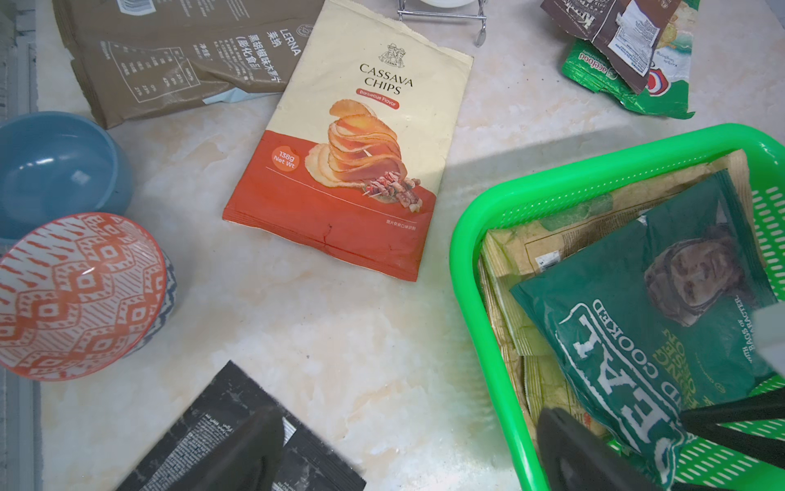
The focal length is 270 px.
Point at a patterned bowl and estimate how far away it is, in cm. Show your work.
Position in the image: (76, 293)
Edge pixels: (88, 212), (88, 375)
Apparent span = 375 - 212 = 163 px
True span ~ 11.4 cm
Depth = focal length * true span / apparent span = 270 * 11.4 / 163 = 18.9 cm
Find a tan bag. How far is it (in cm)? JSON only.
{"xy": [595, 213], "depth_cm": 25.0}
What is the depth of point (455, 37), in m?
0.368
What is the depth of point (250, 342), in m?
0.251
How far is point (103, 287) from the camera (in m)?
0.203
